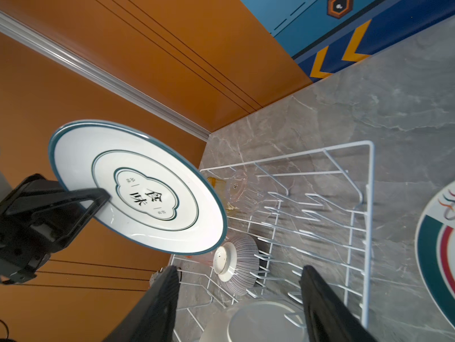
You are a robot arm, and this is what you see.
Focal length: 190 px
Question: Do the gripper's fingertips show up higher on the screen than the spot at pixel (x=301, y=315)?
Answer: Yep

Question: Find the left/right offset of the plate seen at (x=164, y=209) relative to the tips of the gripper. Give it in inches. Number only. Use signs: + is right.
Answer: -3.3

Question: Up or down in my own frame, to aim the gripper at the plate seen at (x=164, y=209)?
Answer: down

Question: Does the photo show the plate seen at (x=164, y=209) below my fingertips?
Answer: Nope

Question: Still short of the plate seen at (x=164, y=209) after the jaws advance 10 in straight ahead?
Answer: Nope

